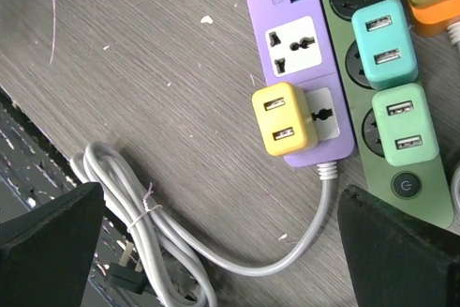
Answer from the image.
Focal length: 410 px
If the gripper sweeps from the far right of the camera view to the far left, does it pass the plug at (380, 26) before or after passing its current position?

before

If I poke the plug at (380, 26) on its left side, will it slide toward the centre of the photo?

no

